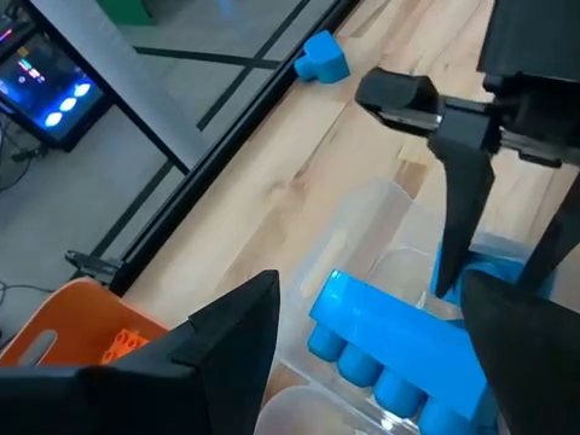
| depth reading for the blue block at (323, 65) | 463 millimetres |
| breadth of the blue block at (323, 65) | 59 millimetres |
